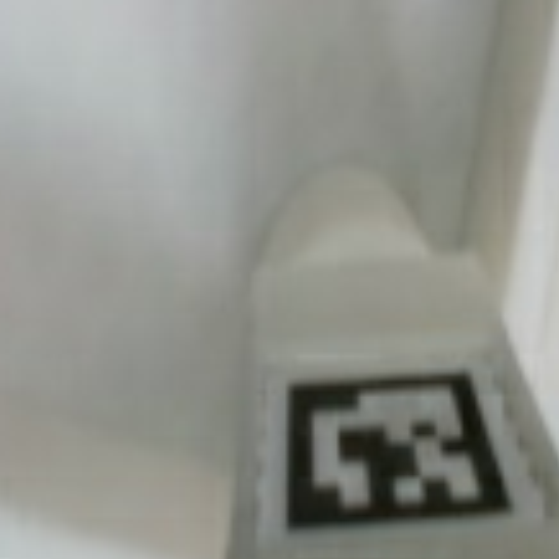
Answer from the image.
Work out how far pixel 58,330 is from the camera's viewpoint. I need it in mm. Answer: 143
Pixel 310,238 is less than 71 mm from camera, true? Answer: No.
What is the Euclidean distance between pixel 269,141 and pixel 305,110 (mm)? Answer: 7
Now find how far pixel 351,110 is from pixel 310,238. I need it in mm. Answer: 21
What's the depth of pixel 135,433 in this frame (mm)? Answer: 146
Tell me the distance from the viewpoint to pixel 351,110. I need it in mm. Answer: 140
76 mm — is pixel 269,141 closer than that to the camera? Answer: No.
